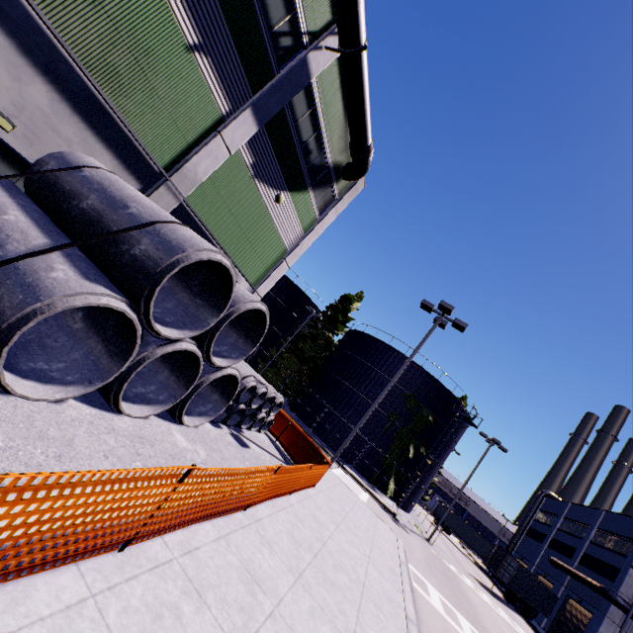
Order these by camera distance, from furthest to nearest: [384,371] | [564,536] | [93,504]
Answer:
1. [564,536]
2. [384,371]
3. [93,504]

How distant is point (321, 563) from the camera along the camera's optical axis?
7.02 m

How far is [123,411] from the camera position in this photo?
6.32 metres

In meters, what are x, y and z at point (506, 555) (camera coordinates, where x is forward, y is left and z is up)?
(29.56, -17.78, -22.31)

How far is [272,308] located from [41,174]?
33.7 m

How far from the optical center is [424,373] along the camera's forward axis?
107ft

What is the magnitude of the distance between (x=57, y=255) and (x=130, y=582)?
15.5ft

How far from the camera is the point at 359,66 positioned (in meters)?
12.6

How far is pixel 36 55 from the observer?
724 cm

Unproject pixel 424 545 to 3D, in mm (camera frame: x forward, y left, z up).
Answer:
(23438, -8020, -16956)

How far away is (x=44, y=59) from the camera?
7367 millimetres

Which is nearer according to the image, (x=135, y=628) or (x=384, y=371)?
(x=135, y=628)

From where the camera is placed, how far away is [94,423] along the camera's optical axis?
544 cm

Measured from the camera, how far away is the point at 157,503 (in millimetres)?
3486

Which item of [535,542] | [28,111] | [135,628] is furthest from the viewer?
[535,542]

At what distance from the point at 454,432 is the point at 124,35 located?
37.8 metres

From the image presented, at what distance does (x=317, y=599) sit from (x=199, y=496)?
3.37 meters

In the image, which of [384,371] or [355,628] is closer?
[355,628]

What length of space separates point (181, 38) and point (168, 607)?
1272cm

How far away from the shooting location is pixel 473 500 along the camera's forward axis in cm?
7288

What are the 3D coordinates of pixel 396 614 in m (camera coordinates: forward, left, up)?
(7.64, -1.92, -7.20)

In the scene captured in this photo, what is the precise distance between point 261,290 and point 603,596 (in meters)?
42.1

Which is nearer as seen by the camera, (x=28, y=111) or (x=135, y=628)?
(x=135, y=628)
